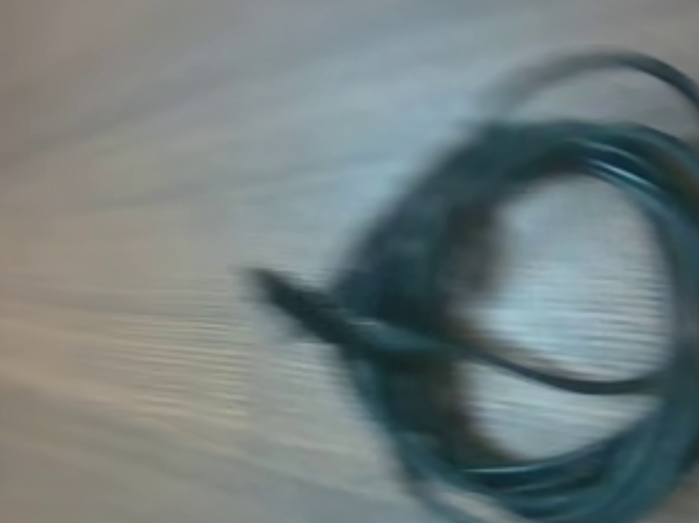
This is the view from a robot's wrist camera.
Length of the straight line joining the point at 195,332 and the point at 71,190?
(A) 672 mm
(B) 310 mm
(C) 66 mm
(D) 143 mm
(D) 143 mm
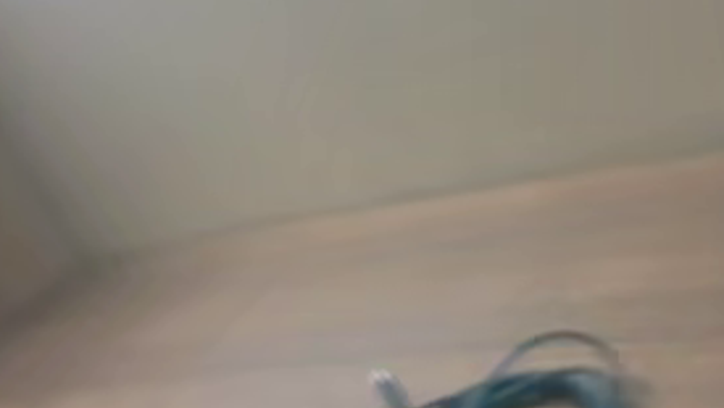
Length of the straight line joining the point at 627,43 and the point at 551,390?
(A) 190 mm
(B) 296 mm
(B) 296 mm
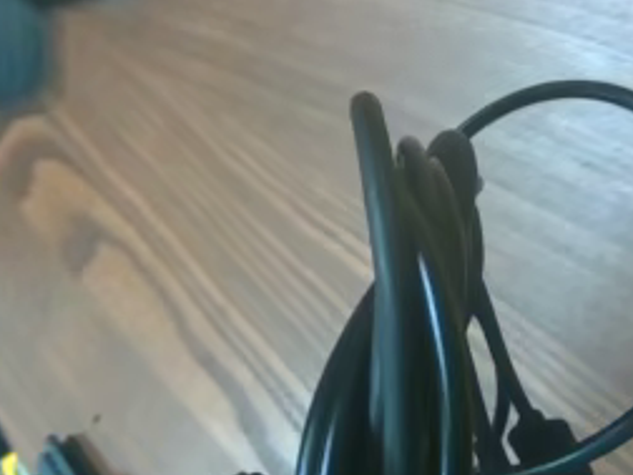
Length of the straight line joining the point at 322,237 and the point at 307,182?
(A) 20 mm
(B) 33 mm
(B) 33 mm
